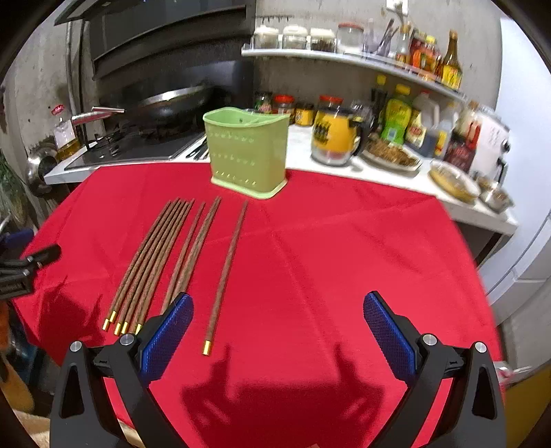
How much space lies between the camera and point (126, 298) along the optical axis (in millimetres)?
209

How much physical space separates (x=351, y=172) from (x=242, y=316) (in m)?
0.398

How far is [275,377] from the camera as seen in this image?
16.8 centimetres

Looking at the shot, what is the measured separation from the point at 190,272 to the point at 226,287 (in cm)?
5.2

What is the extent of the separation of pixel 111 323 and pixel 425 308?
39.9 cm

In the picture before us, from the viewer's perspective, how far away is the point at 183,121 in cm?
59.0

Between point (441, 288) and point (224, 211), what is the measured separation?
35.9 cm

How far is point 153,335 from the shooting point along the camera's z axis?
2.71 inches

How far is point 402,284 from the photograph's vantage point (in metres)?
0.243

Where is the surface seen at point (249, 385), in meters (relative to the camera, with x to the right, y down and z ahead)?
(-0.027, 0.141, 0.161)

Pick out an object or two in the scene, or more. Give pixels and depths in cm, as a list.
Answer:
- yellow jug (335, 136): 40.8 cm
- chopsticks (164, 253): 26.3 cm
- white counter (344, 165): 48.3 cm

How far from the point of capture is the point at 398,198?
38.3 cm

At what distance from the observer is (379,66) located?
43.9cm

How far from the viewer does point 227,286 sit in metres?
0.238

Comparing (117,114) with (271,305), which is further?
(117,114)

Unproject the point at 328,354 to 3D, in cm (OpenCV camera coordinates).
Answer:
(5.1, 11.9, 18.5)

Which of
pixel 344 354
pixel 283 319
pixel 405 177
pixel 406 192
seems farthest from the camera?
pixel 405 177

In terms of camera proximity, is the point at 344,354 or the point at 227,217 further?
the point at 227,217
